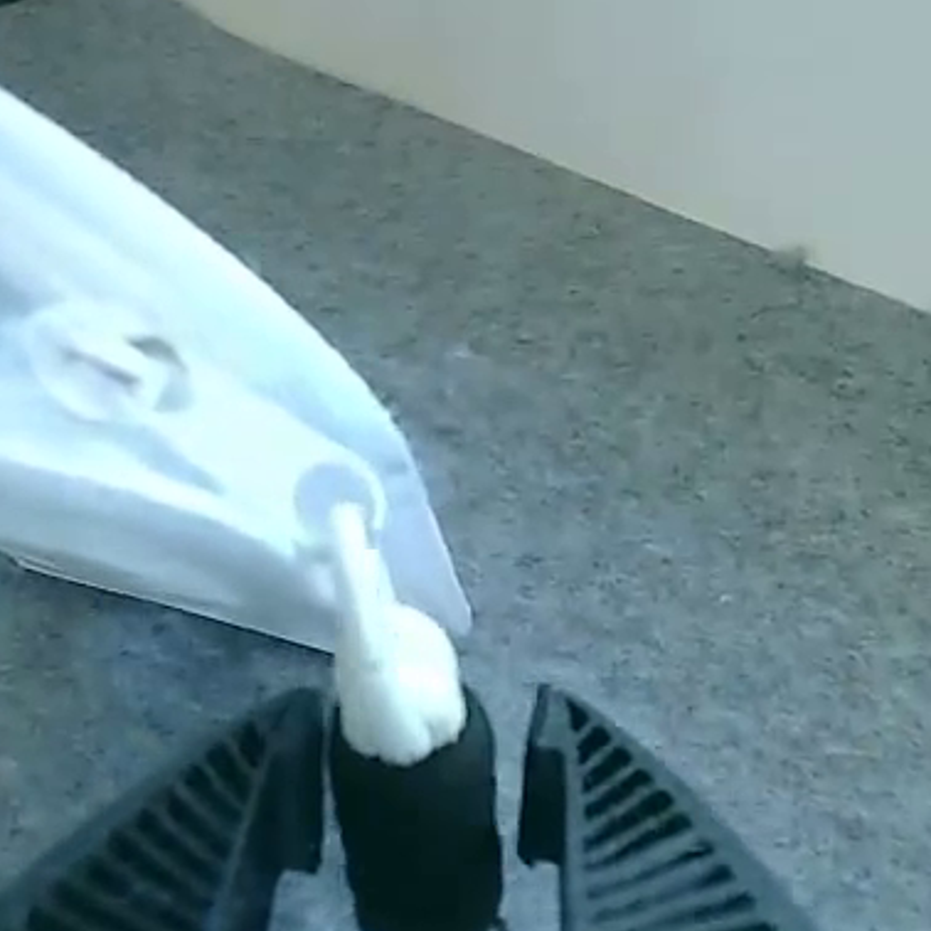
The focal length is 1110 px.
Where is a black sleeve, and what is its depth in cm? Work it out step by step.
Pixel: (410, 818)
Edge pixels: (343, 843), (495, 817)
Size in the image = √((495 − 343)² + (843 − 817)²) = 154 px
Actual size ≈ 1.7 cm
Depth = focal length × actual size / size in the image = 1110 × 1.7 / 154 = 12.3 cm
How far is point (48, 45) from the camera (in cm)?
57.3
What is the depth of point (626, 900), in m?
0.09
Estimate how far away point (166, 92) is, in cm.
53.8
